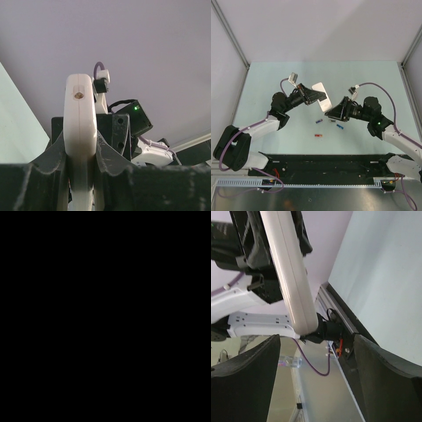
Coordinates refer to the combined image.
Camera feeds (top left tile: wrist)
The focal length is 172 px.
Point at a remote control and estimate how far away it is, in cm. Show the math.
Pixel: (80, 101)
Endpoints: (64, 142), (96, 142)
Apparent span = 96 - 64 = 32 px
Real span: about 1.7 cm
Depth = focal length * real span / apparent span = 172 * 1.7 / 32 = 9.1 cm
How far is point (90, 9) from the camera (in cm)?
64.1
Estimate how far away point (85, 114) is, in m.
0.093
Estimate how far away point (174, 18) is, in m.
0.630
